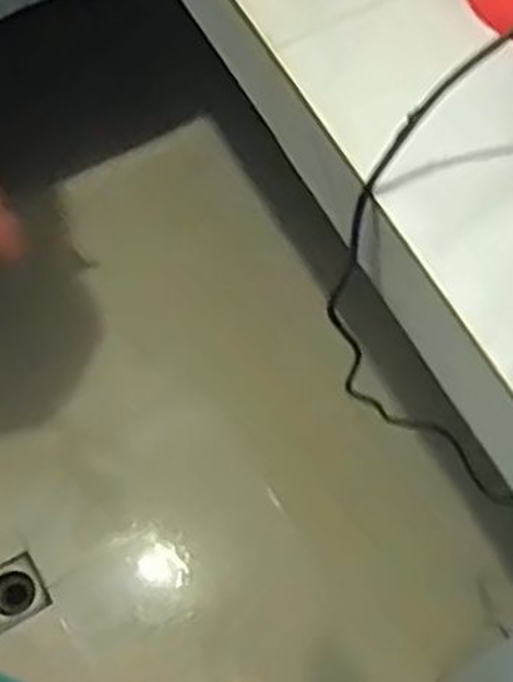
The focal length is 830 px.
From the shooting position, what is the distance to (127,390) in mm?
1544

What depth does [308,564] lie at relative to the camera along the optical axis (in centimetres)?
151.2

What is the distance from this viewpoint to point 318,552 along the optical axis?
151.2 cm

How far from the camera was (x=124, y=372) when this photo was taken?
1.540 metres

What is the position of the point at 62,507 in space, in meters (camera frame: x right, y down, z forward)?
(-0.353, 0.306, 1.538)

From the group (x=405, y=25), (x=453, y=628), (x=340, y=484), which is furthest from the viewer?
(x=340, y=484)

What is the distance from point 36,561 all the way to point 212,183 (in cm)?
70.8

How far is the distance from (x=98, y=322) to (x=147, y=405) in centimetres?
17.0

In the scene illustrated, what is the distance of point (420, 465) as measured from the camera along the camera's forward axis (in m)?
1.462

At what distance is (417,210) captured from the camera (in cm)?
56.8

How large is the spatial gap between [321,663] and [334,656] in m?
0.027

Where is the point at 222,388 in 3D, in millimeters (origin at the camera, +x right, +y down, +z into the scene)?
(-62, 91, 1553)

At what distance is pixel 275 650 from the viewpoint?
4.772ft

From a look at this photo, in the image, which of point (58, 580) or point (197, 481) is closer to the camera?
point (58, 580)

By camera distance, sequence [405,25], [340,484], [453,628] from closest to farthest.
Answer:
[405,25], [453,628], [340,484]

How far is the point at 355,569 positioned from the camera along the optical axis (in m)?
1.472

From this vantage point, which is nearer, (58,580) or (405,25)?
(405,25)

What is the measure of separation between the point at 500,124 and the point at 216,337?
3.190 ft

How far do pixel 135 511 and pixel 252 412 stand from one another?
0.285 m

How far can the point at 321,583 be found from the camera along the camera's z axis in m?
1.489

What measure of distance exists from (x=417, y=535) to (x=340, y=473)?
18.4 cm

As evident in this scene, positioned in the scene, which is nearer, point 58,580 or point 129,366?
point 58,580

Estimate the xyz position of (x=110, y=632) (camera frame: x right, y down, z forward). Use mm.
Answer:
(-232, 461, 1294)
